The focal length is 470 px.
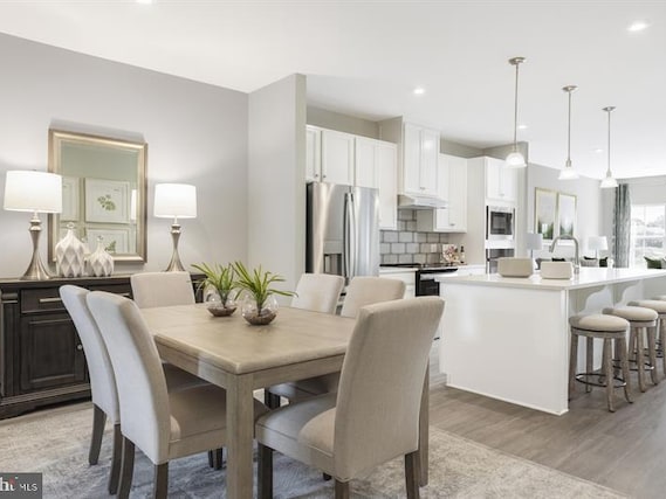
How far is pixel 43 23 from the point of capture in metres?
3.20

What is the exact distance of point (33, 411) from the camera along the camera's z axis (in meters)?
3.13

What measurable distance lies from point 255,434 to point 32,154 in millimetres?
2896

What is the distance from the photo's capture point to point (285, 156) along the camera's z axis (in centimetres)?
419

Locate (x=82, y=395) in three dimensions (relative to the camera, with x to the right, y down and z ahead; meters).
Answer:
(-1.74, 1.02, 3.29)

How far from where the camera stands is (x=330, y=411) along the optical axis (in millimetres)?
1756

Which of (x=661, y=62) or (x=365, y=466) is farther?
(x=661, y=62)

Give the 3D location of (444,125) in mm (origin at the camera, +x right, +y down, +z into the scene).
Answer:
(1386, -1545, 5858)

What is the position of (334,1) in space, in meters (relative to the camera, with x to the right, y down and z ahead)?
(0.01, -1.51, 2.88)

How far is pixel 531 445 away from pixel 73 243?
10.6 ft

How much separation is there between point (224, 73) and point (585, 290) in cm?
354

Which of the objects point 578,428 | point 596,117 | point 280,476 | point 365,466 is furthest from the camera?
point 596,117

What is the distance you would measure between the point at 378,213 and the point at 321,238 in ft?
2.99

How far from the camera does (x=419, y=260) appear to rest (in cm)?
643

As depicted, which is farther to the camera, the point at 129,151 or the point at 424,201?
the point at 424,201

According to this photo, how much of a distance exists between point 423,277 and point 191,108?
300cm

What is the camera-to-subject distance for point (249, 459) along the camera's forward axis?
156 cm

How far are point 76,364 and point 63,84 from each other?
211 centimetres

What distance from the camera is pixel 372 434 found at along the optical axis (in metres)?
1.61

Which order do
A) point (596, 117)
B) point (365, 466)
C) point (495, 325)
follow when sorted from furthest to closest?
1. point (596, 117)
2. point (495, 325)
3. point (365, 466)

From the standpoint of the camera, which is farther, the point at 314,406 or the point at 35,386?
the point at 35,386

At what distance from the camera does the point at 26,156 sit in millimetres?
3462

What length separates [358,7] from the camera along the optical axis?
2.94 m
